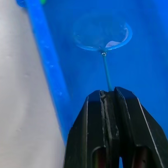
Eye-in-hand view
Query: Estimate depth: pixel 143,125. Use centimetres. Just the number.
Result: 5.9
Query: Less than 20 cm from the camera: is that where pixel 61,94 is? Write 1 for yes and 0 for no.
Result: 1
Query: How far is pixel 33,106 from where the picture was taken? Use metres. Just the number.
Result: 0.186
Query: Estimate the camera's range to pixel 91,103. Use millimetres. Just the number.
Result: 71
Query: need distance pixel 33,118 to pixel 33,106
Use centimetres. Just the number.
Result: 1.3
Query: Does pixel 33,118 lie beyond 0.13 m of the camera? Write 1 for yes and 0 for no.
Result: 1
